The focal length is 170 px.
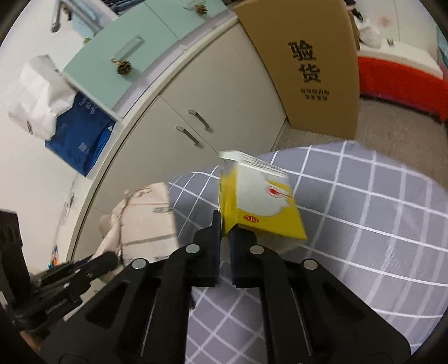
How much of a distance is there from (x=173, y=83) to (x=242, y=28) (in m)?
0.451

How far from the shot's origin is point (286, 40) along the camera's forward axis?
0.520 metres

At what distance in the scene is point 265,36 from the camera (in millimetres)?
552

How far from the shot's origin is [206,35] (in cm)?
55.6

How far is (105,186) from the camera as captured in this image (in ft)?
1.307

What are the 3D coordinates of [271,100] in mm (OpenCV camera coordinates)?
(257, -398, 872)

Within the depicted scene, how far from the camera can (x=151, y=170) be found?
49.6 cm

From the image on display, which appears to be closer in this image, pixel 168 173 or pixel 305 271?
pixel 305 271

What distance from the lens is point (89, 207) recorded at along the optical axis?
0.370m

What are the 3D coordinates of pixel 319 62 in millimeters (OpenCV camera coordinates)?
(395, -464, 536)

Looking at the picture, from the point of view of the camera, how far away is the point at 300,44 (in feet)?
1.660

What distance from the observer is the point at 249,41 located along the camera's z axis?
62.7 cm

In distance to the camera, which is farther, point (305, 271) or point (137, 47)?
point (137, 47)

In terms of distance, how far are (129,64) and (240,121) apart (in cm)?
50.3

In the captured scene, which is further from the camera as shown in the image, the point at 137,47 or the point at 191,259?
the point at 137,47

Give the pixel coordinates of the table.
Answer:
(377, 224)

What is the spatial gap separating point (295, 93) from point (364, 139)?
0.497 m

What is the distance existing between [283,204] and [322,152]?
9.1 cm
